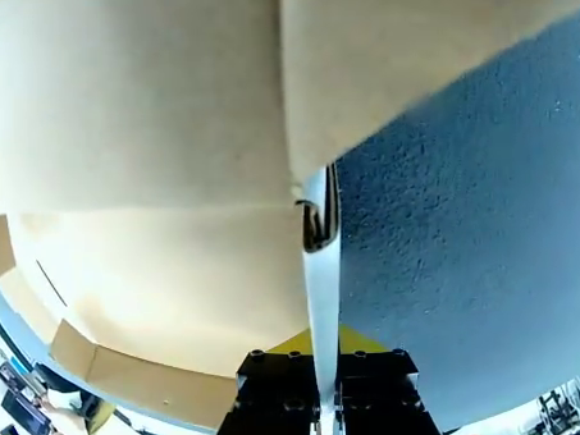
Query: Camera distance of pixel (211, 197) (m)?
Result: 0.089
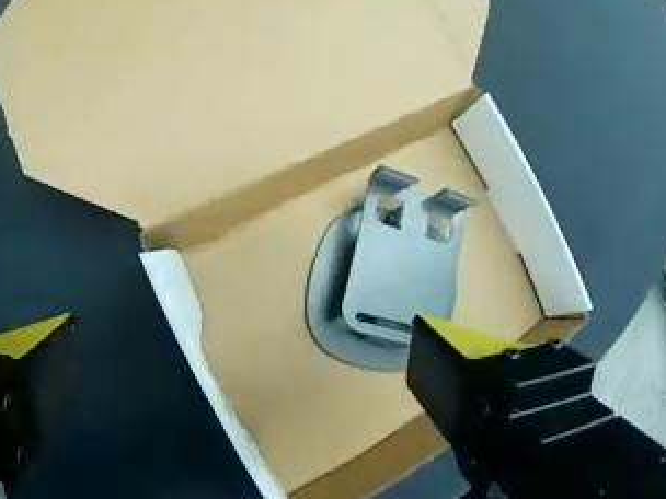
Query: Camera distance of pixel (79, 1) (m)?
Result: 0.156
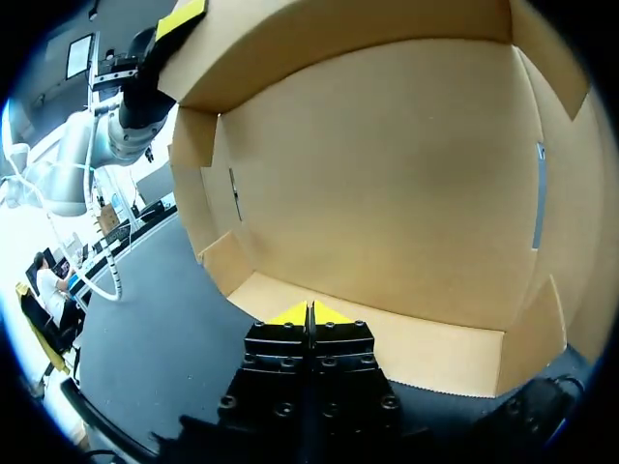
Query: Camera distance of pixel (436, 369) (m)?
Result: 0.061
